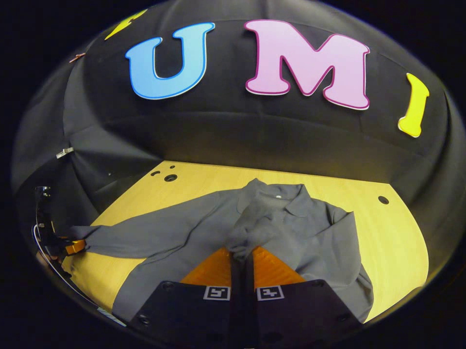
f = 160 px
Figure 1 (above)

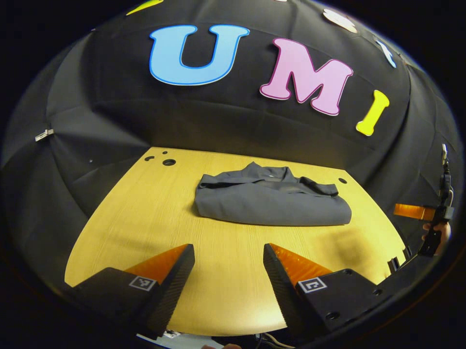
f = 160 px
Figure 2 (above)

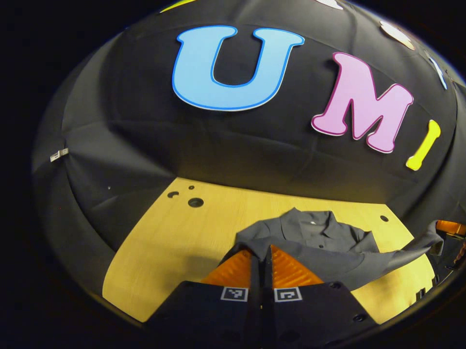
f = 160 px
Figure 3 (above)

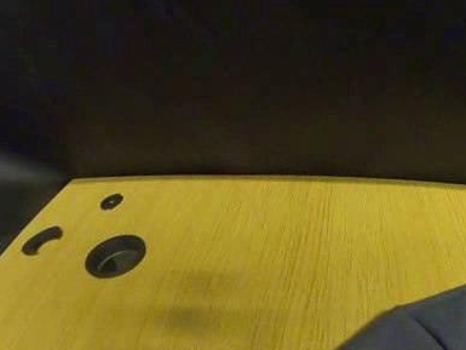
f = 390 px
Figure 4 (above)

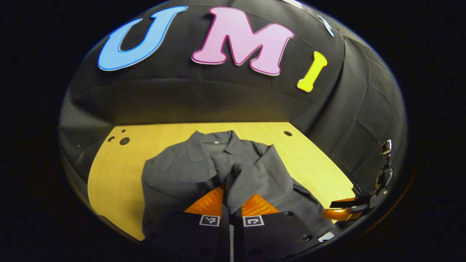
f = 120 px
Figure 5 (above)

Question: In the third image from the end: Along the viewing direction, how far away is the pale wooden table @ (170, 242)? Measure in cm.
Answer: 36

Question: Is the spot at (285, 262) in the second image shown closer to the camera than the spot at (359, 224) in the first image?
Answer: yes

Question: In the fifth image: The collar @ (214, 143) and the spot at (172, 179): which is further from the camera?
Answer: collar @ (214, 143)

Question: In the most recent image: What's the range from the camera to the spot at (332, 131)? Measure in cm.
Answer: 65

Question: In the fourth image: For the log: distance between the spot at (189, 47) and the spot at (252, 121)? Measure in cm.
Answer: 9

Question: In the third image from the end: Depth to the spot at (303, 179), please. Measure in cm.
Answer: 51

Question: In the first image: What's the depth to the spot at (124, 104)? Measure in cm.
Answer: 42

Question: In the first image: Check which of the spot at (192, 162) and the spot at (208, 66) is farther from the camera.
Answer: spot at (192, 162)

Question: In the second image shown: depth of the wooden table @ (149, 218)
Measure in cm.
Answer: 35

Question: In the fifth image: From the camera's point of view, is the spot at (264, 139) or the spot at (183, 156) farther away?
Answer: spot at (264, 139)

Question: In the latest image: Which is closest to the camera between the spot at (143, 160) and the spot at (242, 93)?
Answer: spot at (143, 160)

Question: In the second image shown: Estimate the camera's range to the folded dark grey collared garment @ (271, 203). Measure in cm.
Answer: 40

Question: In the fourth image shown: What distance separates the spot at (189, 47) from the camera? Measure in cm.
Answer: 28

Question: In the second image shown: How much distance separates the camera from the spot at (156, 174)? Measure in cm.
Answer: 52

